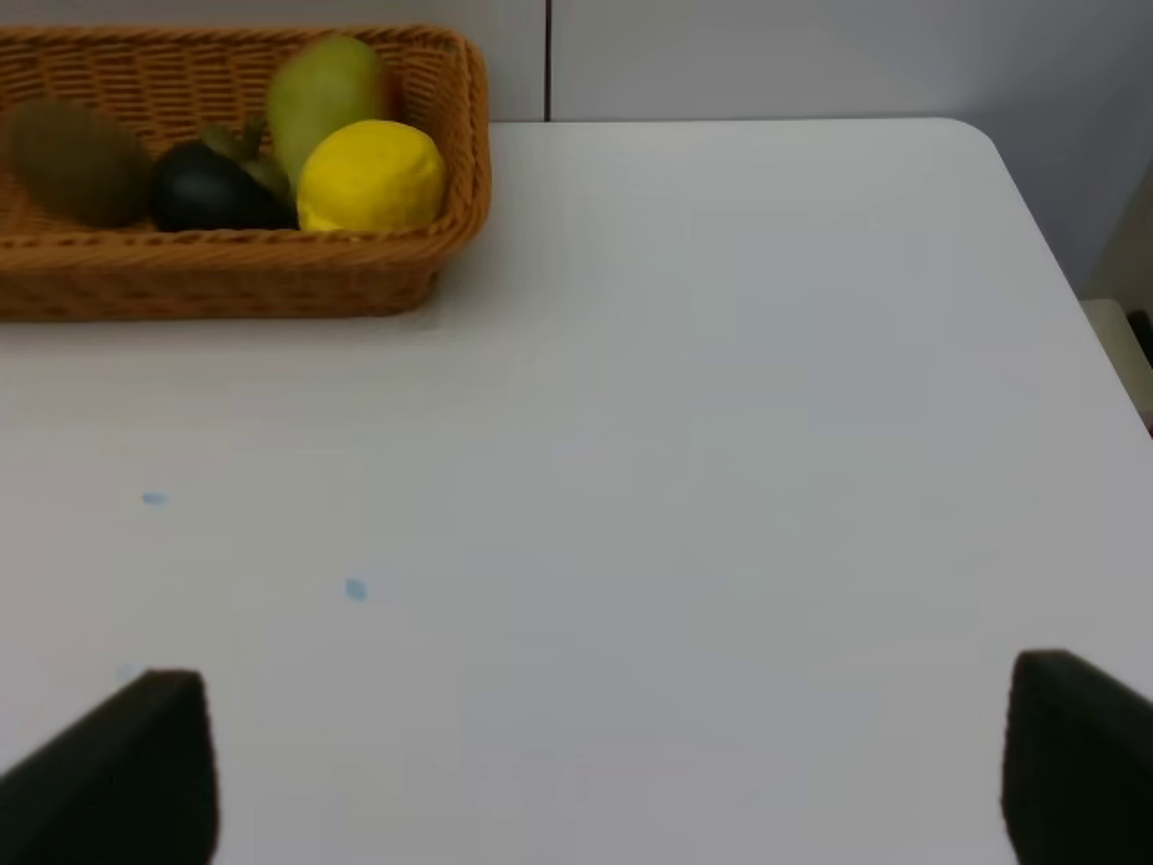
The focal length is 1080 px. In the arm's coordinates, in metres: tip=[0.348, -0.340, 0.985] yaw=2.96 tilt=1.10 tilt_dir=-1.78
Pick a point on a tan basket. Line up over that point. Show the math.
Tan basket: pixel (235, 271)
Going straight down, the gripper lands: below the image
Gap right in the image ≈ -0.143 m
Gap up in the image ≈ 0.318 m
Image right, in the arm's axes = (cos(yaw), sin(yaw)) = (cos(2.96), sin(2.96)) = (-0.984, 0.181)
Image up, in the arm's axes = (-sin(yaw), cos(yaw)) = (-0.181, -0.984)
Move = gap right × image right + gap up × image up = -0.143 × (-0.984, 0.181) + 0.318 × (-0.181, -0.984) = (0.083, -0.339) m
Target = tip + move = (0.348, -0.340) + (0.083, -0.339) = (0.431, -0.679) m
Length of the move = √(0.083² + (-0.339)²) = 0.349 m
Lined up to begin with (within 0.02 m)? 0.349 ≥ 0.02, so no
